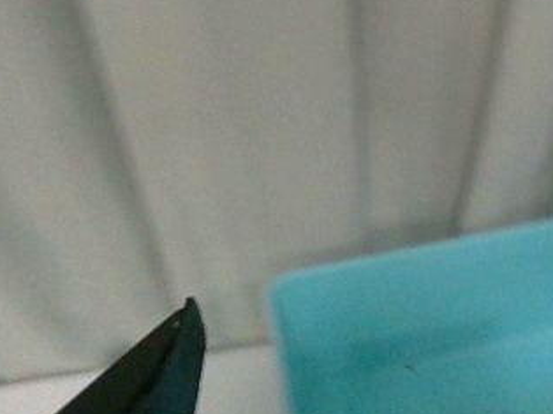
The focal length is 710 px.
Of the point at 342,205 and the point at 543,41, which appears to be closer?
the point at 543,41

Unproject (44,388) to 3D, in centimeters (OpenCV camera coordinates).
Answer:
(-14.1, 11.2, 47.0)

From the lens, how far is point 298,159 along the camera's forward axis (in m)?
0.337

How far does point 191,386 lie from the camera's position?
0.328 feet

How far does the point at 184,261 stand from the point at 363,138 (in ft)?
0.385

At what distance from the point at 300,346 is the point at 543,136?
176 millimetres

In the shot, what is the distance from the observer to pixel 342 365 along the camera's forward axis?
427 millimetres

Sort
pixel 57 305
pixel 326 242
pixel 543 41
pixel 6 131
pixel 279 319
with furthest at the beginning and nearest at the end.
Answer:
pixel 57 305, pixel 326 242, pixel 279 319, pixel 6 131, pixel 543 41

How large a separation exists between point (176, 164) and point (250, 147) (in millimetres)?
34

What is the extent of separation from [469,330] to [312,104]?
19.8cm

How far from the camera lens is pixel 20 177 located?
1.109 feet

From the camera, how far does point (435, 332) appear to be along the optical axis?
42.4cm

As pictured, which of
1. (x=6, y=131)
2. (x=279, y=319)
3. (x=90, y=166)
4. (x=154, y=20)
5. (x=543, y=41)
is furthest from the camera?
(x=279, y=319)

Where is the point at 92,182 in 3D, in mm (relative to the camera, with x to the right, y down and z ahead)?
(-85, -12, 346)

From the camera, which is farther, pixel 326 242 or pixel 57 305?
pixel 57 305

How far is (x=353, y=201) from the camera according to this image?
371 millimetres

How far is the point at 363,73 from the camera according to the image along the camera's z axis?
315 millimetres

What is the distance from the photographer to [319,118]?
32.1 centimetres

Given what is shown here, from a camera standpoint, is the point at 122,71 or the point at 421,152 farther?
the point at 421,152

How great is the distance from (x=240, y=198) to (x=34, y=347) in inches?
7.14

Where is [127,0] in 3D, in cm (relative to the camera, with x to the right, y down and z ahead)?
(-5.3, -7.4, 25.9)

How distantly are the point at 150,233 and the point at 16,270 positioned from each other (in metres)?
0.071

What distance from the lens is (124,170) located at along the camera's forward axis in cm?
34.3
